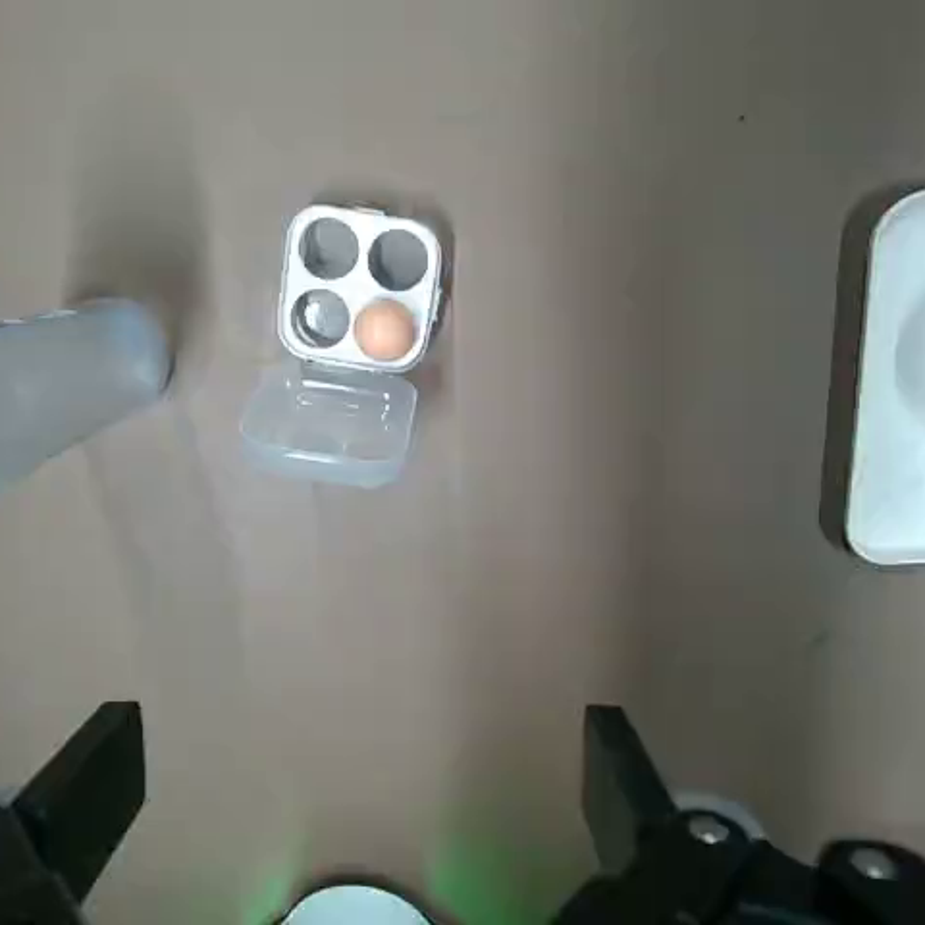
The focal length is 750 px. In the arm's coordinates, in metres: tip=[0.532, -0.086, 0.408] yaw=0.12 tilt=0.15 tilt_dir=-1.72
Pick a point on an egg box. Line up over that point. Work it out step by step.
Egg box: pixel (330, 415)
Where the gripper would land: (427, 394)
Gap right in the image ~ -0.060 m
Gap up in the image ~ -0.001 m
Image right, in the arm's axes = (cos(yaw), sin(yaw)) = (cos(0.12), sin(0.12)) = (0.993, 0.120)
Image up, in the arm's axes = (-sin(yaw), cos(yaw)) = (-0.120, 0.993)
Move = gap right * image right + gap up * image up = -0.060 * (0.993, 0.120) + (-0.001) * (-0.120, 0.993) = (-0.059, -0.008) m
Target = tip + move = (0.532, -0.086) + (-0.059, -0.008) = (0.473, -0.094) m
Distance to move = sqrt((-0.059)**2 + (-0.008)**2) = 0.060 m
Lined up to begin with (within 0.02 m)? 0.060 >= 0.02, so no
